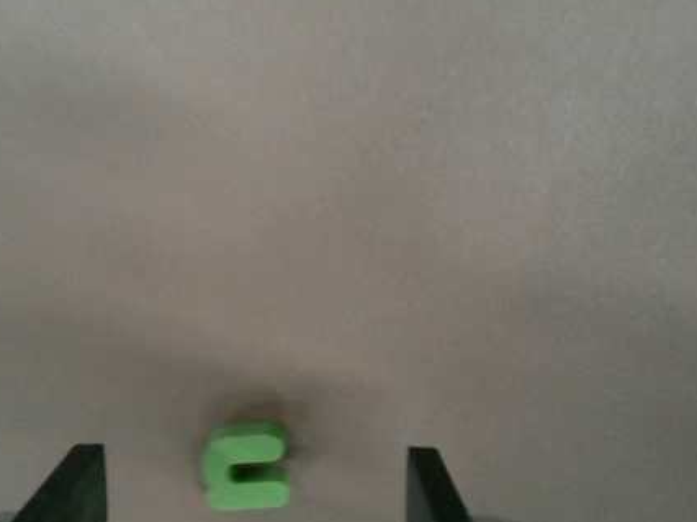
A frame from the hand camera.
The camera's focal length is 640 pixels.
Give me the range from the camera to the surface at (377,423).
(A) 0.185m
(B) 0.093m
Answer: (A)
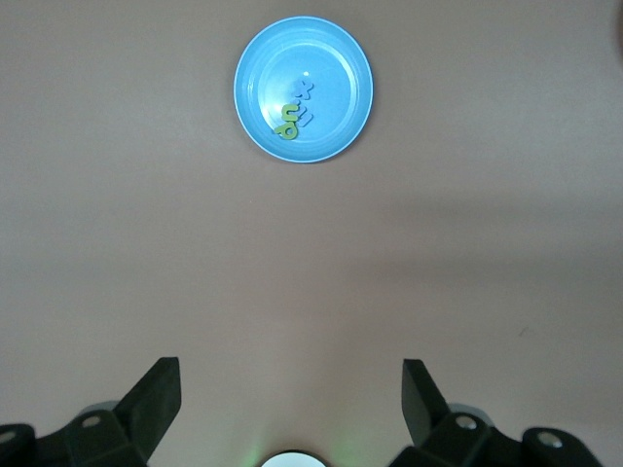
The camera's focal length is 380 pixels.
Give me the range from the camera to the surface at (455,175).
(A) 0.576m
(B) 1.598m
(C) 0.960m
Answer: (A)
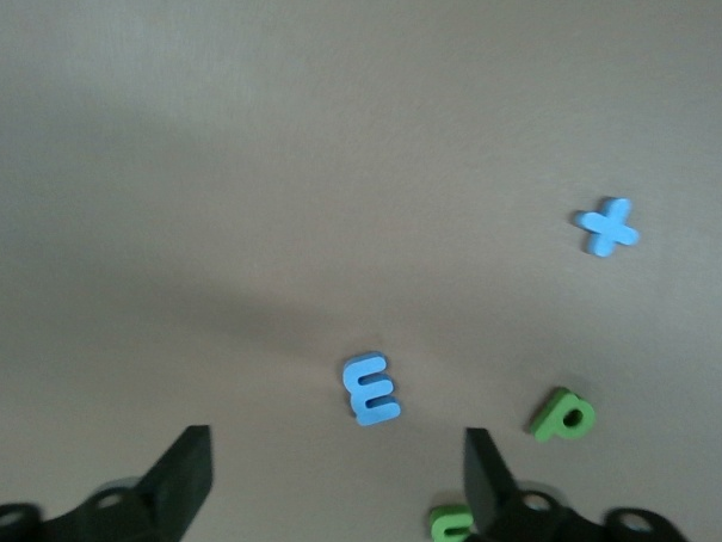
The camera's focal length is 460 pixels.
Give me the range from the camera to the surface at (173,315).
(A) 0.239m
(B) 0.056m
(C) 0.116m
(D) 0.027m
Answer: (A)
